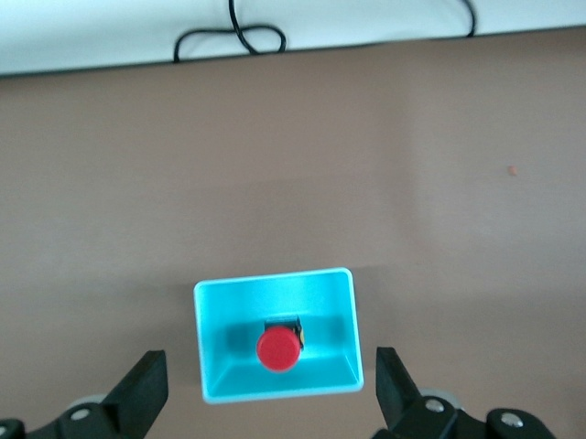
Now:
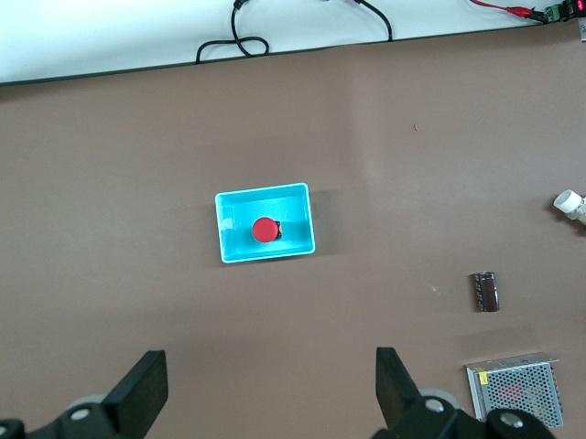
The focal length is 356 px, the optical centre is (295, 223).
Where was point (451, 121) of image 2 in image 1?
[567, 161]
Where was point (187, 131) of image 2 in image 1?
[157, 166]
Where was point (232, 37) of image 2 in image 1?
[229, 24]
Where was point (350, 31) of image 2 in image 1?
[410, 20]
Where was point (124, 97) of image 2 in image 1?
[61, 112]
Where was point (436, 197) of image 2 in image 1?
[544, 279]
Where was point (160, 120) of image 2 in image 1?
[116, 148]
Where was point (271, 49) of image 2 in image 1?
[289, 44]
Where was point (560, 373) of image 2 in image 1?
out of view
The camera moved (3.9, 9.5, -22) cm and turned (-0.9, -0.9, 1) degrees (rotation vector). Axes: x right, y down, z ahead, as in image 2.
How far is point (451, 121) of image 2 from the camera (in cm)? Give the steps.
Same point in image 1: (567, 161)
Lens distortion: small
With the camera's turn undone = (567, 161) rotated by (0.9, 0.9, -1) degrees = (576, 150)
Parallax in x = 576 − 451 = 125 px
Pixels from centre = 576 − 295 = 281 px
Depth = (focal length × move right − pixels from centre × move ahead) ÷ parallax = (356 × 3.9 − 281 × (-22)) ÷ 125 = (1388.4 − (-6182)) ÷ 125 = 7570.4 ÷ 125 = 60.6 cm
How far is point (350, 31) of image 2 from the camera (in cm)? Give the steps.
Same point in image 1: (410, 20)
Lens distortion: small
With the camera's turn undone = (410, 20) rotated by (0.9, 0.9, -1) degrees = (414, 9)
Parallax in x = 414 − 350 = 64 px
Pixels from centre = 414 − 295 = 119 px
Depth = (focal length × move right − pixels from centre × move ahead) ÷ parallax = (356 × 3.9 − 119 × (-22)) ÷ 64 = (1388.4 − (-2618)) ÷ 64 = 4006.4 ÷ 64 = 62.6 cm
